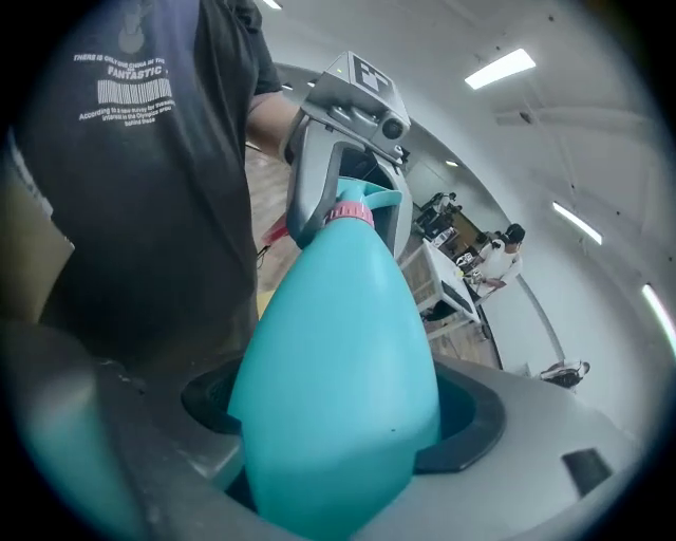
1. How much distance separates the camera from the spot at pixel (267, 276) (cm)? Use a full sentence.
The camera sees the spot at pixel (267, 276) at a depth of 149.2 cm.
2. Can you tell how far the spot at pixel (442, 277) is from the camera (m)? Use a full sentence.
The estimated depth of the spot at pixel (442, 277) from the camera is 1.342 m.
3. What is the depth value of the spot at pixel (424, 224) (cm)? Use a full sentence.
Looking through the camera, the spot at pixel (424, 224) is about 484.5 cm away.
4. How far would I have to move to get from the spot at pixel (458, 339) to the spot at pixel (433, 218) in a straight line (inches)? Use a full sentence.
The distance separating the spot at pixel (458, 339) and the spot at pixel (433, 218) is roughly 147.1 in.
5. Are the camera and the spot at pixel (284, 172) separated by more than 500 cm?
No
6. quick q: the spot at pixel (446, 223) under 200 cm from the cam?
No
